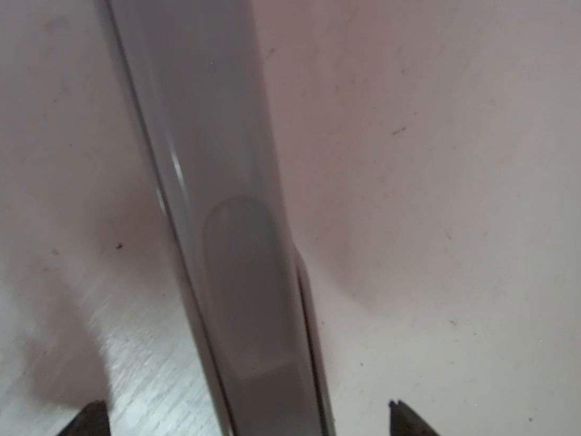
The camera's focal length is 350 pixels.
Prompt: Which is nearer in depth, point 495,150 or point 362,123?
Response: point 362,123

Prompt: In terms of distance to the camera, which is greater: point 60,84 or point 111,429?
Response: point 111,429

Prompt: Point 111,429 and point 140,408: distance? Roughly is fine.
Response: around 10 mm

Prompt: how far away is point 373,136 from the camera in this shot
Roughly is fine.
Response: around 107 mm

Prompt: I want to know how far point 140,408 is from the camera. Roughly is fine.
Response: around 98 mm

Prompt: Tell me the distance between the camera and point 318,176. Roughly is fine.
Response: around 103 mm

